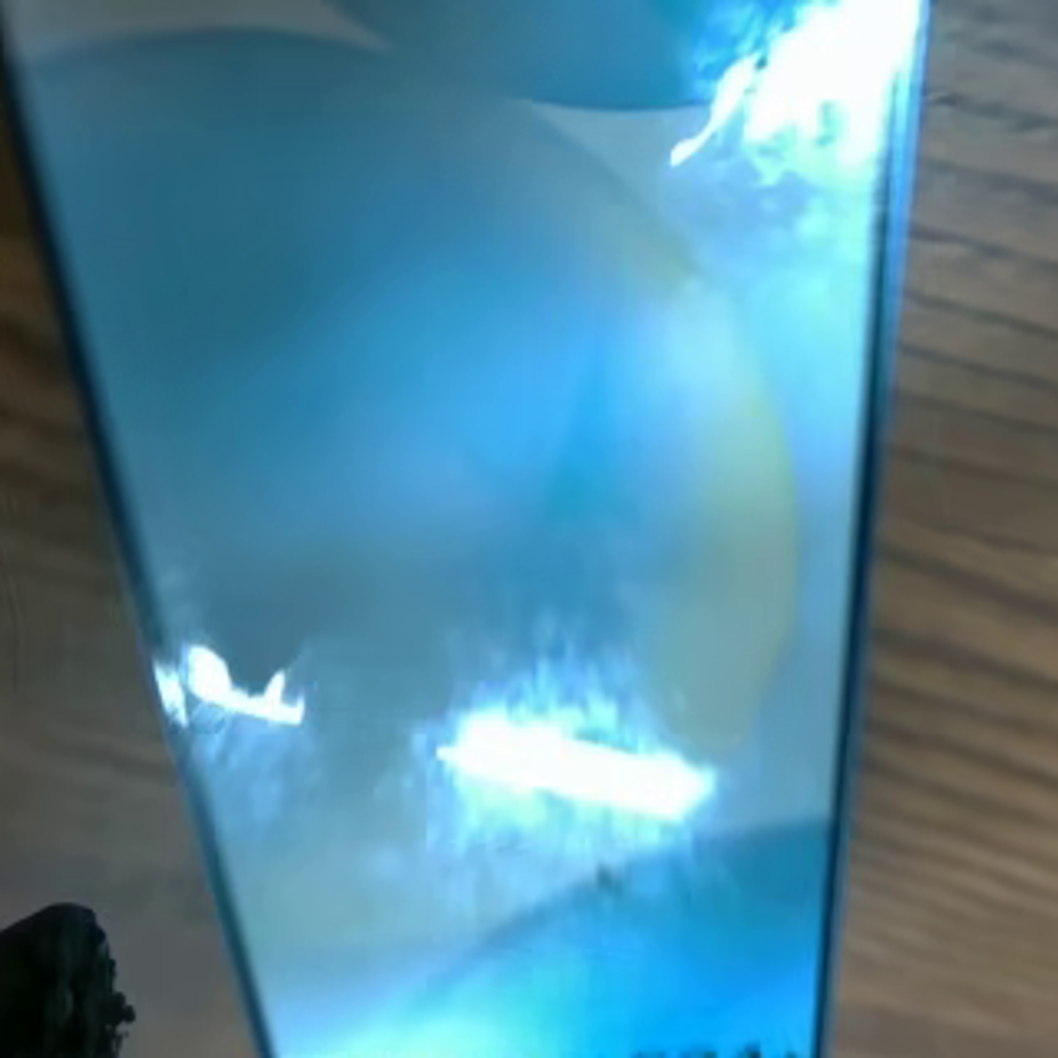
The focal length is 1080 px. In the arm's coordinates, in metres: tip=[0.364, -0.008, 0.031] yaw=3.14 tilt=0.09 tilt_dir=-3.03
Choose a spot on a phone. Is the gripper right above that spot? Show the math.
Phone: pixel (481, 236)
Where the gripper would land: (610, 785)
Error right in the image: about -0.010 m
Error up in the image: about 0.059 m
Image right, in the arm's axes = (cos(yaw), sin(yaw)) = (cos(3.14), sin(3.14)) = (-1.000, 0.002)
Image up, in the arm's axes = (-sin(yaw), cos(yaw)) = (-0.002, -1.000)
Move = error right * image right + error up * image up = -0.010 * (-1.000, 0.002) + 0.059 * (-0.002, -1.000) = (0.010, -0.059) m
Goal = tip + move = (0.364, -0.008) + (0.010, -0.059) = (0.374, -0.067) m
Distance to move = sqrt(0.010^2 + (-0.059)^2) = 0.060 m
Lined up (within 0.02 m)? 0.060 >= 0.02, so no
